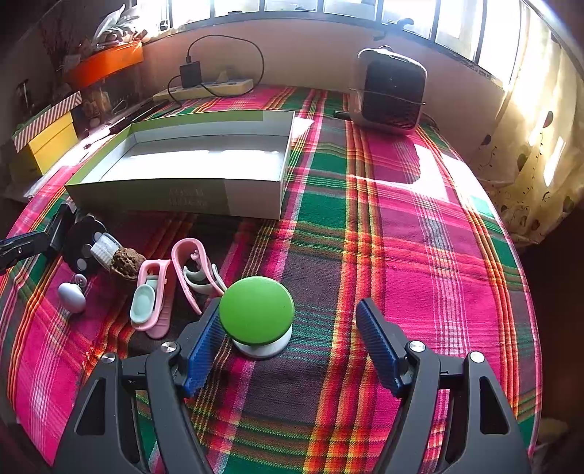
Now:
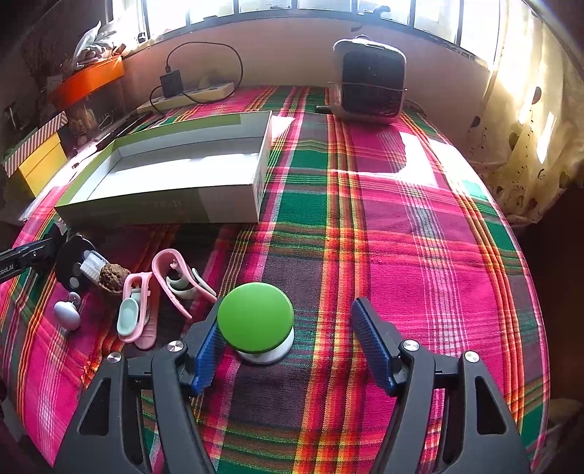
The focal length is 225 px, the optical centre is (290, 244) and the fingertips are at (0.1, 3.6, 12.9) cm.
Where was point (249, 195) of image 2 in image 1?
[275, 192]
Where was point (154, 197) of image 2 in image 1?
[171, 185]
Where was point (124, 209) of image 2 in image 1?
[139, 194]
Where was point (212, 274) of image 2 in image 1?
[231, 267]
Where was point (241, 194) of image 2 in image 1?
[266, 190]
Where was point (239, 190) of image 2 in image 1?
[265, 186]
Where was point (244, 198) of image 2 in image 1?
[268, 194]
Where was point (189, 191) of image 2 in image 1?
[209, 182]
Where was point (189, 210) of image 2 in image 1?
[208, 201]
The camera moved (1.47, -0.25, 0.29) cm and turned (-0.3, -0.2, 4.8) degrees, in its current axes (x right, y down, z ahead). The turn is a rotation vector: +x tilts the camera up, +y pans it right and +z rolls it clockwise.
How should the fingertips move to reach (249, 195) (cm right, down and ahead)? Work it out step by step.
Same point in image 1: (275, 192)
Lens distortion: small
With the camera's turn undone = (275, 192) rotated by (0.3, 0.2, -4.8) degrees = (271, 192)
Parallax in x = 271 − 249 = 22 px
Pixels from centre = 271 − 290 = -19 px
Depth = (focal length × move right − pixels from centre × move ahead) ÷ parallax = (225 × 1.47 − (-19) × 0.29) ÷ 22 = (330.75 − (-5.51)) ÷ 22 = 336.26 ÷ 22 = 15.3 cm
Right of the camera = (x − centre x) × depth ÷ focal length = (249 − 290) × 15.3 ÷ 225 = -2.8 cm
Down from the camera = (y − centre y) × depth ÷ focal length = (195 − 244) × 15.3 ÷ 225 = -3.3 cm
From the fingertips = (right, down, depth) − fingertips = (-2.8, -3.3, 15.3) − (0.1, 3.6, 12.9) = (-2.9, -6.9, 2.4) cm
Would the fingertips close on that exact spot? no
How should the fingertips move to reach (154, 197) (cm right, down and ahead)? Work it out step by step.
Same point in image 1: (171, 185)
Lens distortion: too large to triangulate
Depth by eye ≈ 14.4 cm
Right of the camera ≈ -10.2 cm
Down from the camera ≈ -3.5 cm
From the fingertips = (right, down, depth) − fingertips = (-10.2, -3.5, 14.4) − (0.1, 3.6, 12.9) = (-10.3, -7.1, 1.5) cm
Would the fingertips close on that exact spot? no
